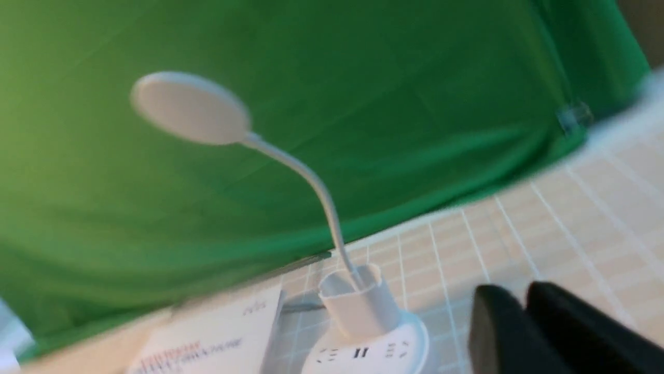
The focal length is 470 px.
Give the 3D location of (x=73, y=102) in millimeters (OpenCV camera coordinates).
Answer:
(-349, -120, 637)

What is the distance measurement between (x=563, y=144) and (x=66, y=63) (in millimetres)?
666

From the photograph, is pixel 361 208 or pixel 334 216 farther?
pixel 361 208

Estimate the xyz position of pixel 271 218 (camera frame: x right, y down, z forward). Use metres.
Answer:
(-0.093, 0.042, 0.722)

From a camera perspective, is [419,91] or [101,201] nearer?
[419,91]

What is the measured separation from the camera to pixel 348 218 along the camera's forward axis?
70.2cm

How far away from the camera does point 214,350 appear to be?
1.769ft

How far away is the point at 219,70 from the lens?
2.004ft

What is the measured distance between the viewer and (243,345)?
526 mm

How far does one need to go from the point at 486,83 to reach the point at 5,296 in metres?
0.853

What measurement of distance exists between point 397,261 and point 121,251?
0.445m

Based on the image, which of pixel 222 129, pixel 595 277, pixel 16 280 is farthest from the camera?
pixel 16 280

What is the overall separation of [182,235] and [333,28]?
39.4 cm

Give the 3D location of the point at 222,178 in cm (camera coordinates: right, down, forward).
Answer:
(-16.0, -1.9, 69.1)

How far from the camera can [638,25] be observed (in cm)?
65.0

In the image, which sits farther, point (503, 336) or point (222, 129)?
point (222, 129)

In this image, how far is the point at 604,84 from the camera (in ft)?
2.070

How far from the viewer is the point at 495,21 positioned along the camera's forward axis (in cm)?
57.9

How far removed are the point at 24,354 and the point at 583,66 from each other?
3.172 feet

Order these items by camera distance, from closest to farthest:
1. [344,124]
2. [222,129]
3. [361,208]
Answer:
1. [222,129]
2. [344,124]
3. [361,208]

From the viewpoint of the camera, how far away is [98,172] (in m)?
0.692

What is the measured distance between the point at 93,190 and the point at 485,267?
0.565 meters

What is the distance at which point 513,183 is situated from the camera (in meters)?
0.671
